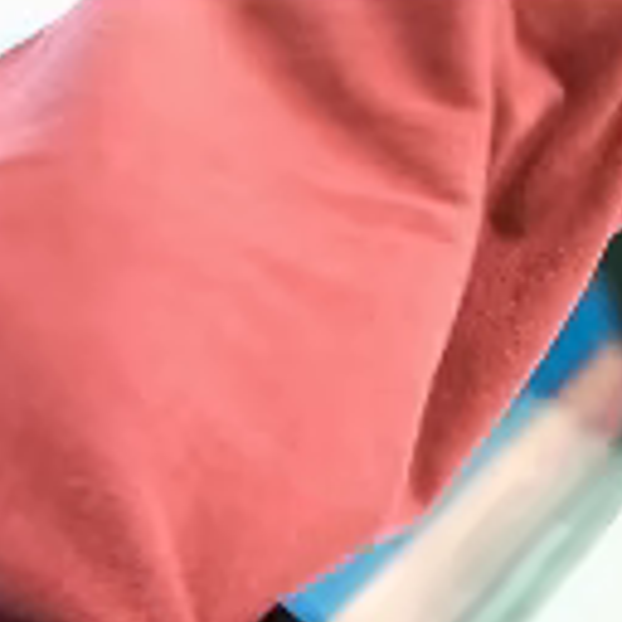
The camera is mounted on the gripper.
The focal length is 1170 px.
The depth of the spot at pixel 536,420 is 70.0 centimeters.
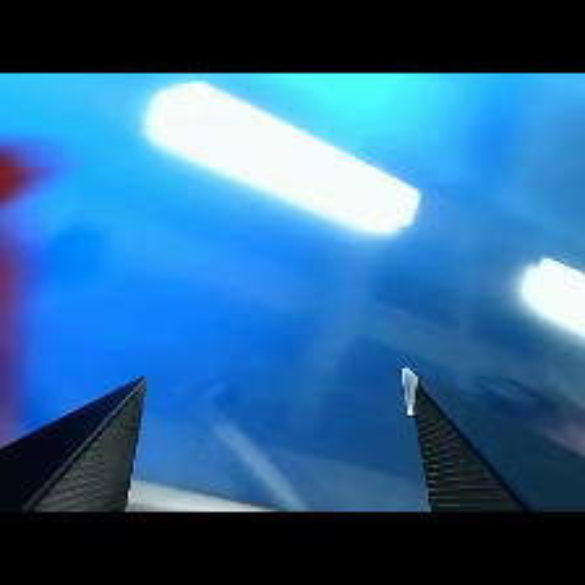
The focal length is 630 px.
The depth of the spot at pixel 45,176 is 31.2 centimeters.
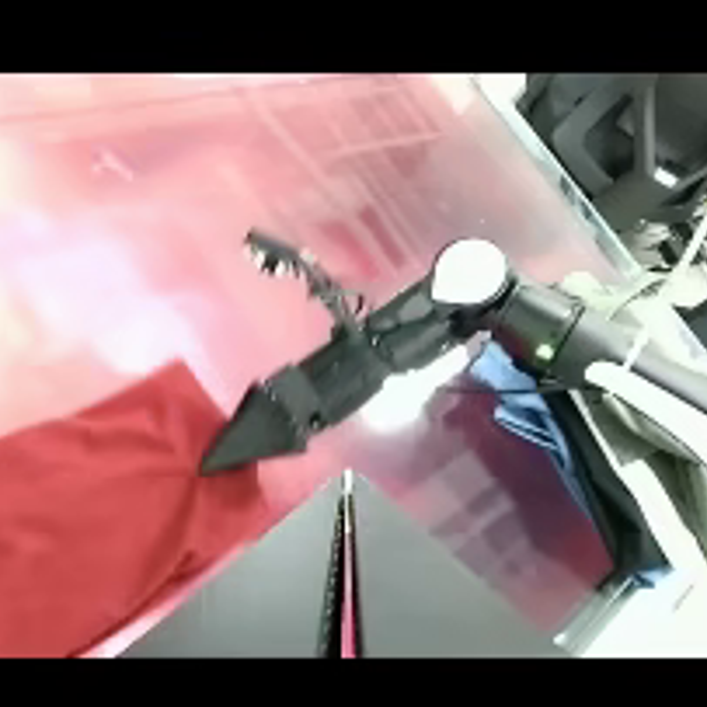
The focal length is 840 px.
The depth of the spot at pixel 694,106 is 198.1 centimeters.
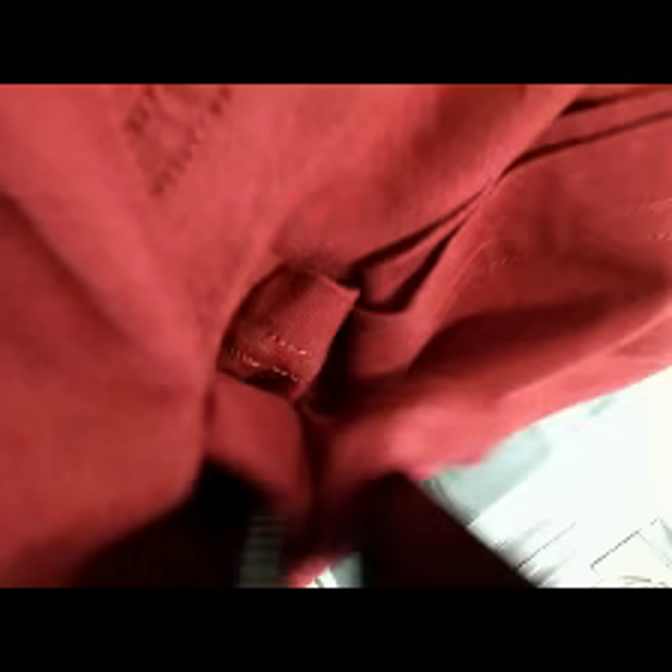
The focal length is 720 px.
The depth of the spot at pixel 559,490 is 31.8 centimeters.
